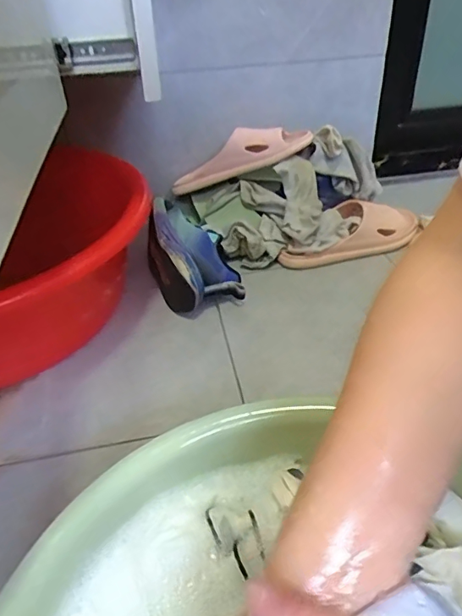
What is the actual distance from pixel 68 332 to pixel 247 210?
384 millimetres

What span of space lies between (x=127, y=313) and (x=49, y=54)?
14.37 inches

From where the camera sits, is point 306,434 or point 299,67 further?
point 299,67

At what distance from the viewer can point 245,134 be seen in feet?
2.642

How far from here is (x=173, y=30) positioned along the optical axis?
742mm

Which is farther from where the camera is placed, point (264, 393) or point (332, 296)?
point (332, 296)

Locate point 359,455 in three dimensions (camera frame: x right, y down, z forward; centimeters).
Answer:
(6.4, 7.4, 23.9)

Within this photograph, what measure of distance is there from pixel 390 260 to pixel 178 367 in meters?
0.404

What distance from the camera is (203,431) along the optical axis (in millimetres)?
370

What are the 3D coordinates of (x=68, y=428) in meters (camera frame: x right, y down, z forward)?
(-0.189, 0.140, 0.557)

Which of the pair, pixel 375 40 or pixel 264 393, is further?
pixel 375 40

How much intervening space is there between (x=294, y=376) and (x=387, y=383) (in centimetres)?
33.5

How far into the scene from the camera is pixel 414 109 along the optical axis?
3.532ft

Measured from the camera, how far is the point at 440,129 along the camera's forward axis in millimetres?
1091

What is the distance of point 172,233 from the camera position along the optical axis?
29.29 inches

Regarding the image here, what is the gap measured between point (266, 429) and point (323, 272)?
1.448 feet

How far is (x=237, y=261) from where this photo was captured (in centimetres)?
81.3

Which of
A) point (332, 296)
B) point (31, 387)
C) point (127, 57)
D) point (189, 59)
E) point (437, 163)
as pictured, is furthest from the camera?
point (437, 163)

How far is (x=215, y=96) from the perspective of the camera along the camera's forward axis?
88.7cm

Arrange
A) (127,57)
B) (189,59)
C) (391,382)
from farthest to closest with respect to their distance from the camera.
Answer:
(189,59)
(127,57)
(391,382)

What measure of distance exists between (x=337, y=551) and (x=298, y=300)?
20.04 inches

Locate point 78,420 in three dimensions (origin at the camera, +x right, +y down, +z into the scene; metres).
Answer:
(-0.180, 0.132, 0.565)

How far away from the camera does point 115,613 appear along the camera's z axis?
30.4cm
